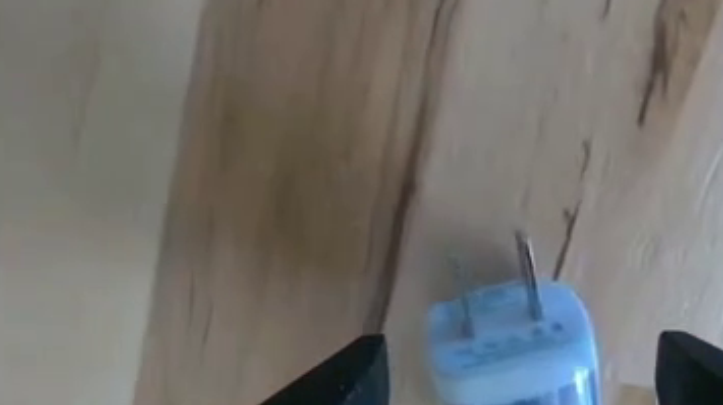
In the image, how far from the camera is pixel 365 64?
0.383 ft

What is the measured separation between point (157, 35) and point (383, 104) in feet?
0.125

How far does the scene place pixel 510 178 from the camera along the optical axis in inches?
4.83

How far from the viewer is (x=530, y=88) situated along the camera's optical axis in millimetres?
118

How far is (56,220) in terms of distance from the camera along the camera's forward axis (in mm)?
123

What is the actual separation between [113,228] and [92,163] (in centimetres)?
1.2

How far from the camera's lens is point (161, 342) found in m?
0.131

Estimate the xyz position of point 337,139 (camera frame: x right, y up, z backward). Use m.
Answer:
(-0.004, 0.011, -0.120)

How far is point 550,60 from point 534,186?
24mm

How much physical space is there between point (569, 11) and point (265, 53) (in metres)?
0.053

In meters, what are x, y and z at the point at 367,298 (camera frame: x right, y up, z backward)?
(0.002, -0.019, -0.129)

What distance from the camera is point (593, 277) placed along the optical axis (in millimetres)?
129

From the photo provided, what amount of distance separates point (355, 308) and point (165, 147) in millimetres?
45

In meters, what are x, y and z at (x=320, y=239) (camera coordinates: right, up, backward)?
(-0.007, -0.007, -0.125)

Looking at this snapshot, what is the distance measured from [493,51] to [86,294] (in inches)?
3.35

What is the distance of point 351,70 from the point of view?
11.7 centimetres

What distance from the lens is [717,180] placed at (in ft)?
0.406

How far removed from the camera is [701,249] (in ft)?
0.419
